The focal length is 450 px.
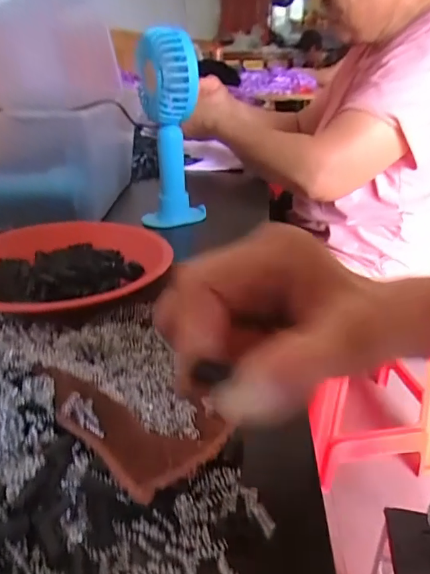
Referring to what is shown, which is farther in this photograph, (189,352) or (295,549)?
(295,549)

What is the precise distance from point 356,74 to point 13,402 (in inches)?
33.75

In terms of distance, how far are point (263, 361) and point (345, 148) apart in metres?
0.594

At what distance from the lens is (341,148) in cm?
68.1

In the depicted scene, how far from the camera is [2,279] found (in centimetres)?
39.7

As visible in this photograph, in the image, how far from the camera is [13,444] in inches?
9.77

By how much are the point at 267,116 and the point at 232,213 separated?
38.2 cm

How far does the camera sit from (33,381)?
0.275 meters

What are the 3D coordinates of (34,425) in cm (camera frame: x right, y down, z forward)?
(-10.3, 7.9, 25.8)

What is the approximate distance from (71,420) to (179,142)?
406 millimetres

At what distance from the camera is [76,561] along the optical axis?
0.636 feet

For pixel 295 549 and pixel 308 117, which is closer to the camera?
pixel 295 549

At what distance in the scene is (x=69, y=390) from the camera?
267mm

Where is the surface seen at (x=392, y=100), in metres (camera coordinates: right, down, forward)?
(0.272, -0.287, 0.694)

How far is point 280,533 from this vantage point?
0.255 m

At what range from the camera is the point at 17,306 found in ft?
1.093

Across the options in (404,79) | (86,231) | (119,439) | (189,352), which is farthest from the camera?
(404,79)

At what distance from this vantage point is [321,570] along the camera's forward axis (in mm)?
245

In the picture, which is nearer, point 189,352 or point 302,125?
point 189,352

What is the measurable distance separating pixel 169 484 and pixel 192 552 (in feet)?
0.101

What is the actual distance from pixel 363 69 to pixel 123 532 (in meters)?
0.895

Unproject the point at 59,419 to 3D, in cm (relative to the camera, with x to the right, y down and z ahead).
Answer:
(-9.0, 7.7, 26.2)

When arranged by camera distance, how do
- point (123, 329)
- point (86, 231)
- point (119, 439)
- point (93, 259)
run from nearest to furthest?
1. point (119, 439)
2. point (123, 329)
3. point (93, 259)
4. point (86, 231)
